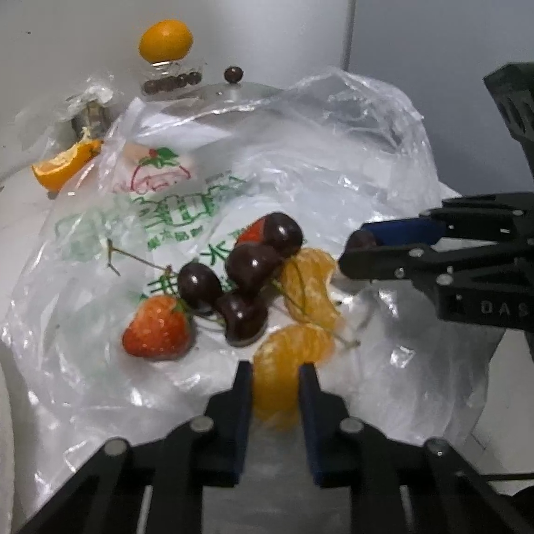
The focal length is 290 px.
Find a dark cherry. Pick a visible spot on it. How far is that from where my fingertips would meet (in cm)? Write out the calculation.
Where the fingertips would meet: at (273, 374), depth ≈ 13.1 cm
Dark cherry: at (199, 288), depth ≈ 14.2 cm
Forward = object depth - fingertip depth = 14.2 - 13.1 = 1.1 cm
Right of the fingertips ≈ -3.8 cm
Down from the fingertips ≈ -4.1 cm
Distance = sqrt(forward^2 + right^2 + down^2) = sqrt(1.1^2 + (-3.8)^2 + (-4.1)^2) = 5.7 cm
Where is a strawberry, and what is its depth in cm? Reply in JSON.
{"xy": [158, 332], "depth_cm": 12.2}
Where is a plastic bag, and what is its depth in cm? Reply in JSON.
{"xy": [336, 152], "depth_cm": 21.4}
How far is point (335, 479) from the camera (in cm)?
6.3
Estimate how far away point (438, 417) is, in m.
0.120
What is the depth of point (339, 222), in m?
0.219
